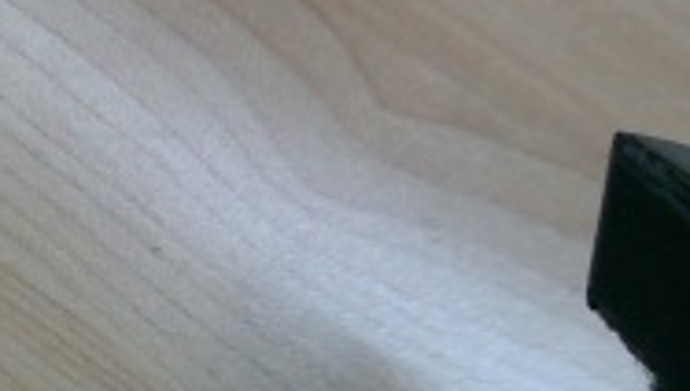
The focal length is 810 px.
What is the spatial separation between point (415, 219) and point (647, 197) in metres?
0.079

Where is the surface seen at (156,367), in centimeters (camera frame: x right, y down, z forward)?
(-3.6, 3.2, 15.1)

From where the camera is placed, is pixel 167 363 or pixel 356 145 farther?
pixel 356 145

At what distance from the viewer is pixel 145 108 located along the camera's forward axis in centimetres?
16.6

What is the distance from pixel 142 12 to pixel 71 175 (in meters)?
0.041

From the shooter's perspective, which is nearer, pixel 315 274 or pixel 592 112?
pixel 315 274

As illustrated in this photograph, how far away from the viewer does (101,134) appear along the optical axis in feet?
0.534

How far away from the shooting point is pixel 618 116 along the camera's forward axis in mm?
185

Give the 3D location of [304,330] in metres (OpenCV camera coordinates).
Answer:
(-0.008, 0.026, 0.158)

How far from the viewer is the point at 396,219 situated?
0.552 feet

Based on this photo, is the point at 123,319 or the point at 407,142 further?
the point at 407,142

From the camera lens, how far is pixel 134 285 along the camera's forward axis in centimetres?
15.5

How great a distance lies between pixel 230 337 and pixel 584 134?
87 millimetres

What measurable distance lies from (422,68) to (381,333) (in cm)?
5.9

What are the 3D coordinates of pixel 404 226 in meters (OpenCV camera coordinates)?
(0.011, 0.006, 0.168)

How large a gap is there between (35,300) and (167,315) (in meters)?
0.026

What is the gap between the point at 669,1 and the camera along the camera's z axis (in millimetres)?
197

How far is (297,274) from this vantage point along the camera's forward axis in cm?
16.1

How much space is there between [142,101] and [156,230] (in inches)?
1.14

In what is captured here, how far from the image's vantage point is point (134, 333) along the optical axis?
0.152 meters

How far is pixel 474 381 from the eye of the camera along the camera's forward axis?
0.161 meters
